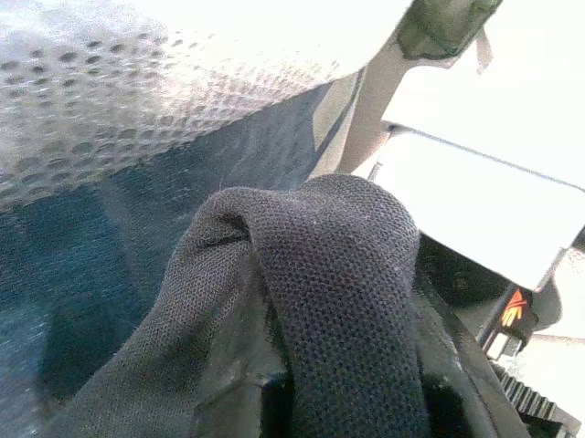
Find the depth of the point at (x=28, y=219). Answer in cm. approx. 13.9 centimetres
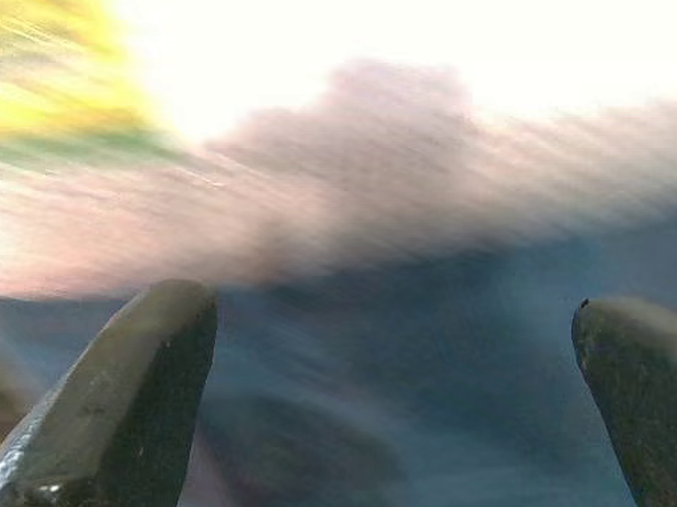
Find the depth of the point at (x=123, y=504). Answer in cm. approx. 6.3 centimetres
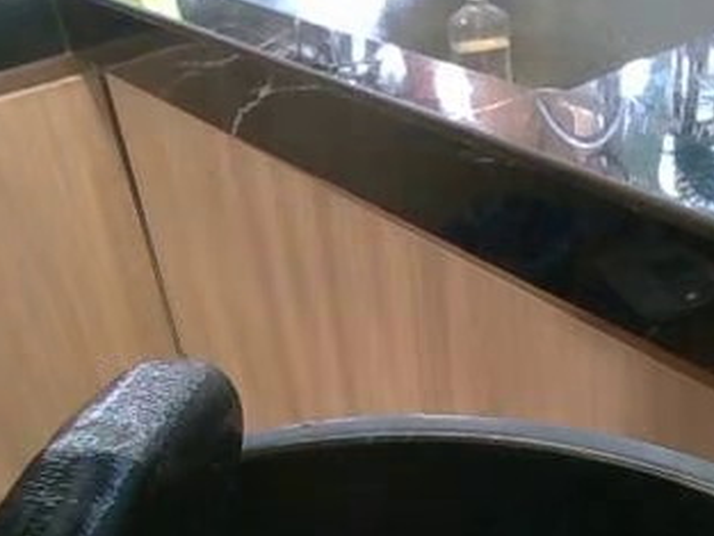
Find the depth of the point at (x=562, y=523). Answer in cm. approx. 22.4 centimetres
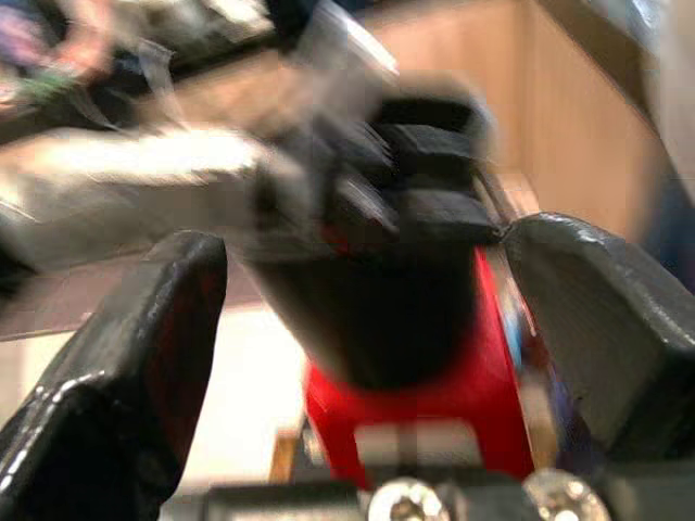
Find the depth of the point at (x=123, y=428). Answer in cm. approx. 6.0 centimetres
